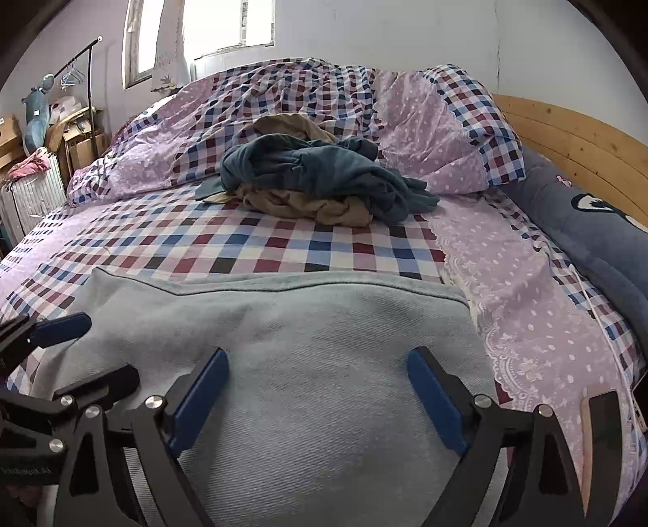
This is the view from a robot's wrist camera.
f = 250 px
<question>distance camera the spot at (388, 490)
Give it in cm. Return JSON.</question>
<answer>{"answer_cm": 6.4}</answer>
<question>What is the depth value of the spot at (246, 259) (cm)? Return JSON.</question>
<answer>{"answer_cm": 26.1}</answer>
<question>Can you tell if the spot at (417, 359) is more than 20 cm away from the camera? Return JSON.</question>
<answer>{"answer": false}</answer>
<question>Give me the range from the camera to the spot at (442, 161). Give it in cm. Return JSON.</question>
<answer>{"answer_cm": 46.9}</answer>
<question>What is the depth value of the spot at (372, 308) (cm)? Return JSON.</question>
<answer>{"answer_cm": 11.8}</answer>
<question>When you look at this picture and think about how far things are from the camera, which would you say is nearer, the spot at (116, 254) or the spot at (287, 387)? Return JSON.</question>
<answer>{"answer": "spot at (287, 387)"}</answer>
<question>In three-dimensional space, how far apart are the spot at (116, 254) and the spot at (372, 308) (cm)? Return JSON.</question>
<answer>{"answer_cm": 36.0}</answer>
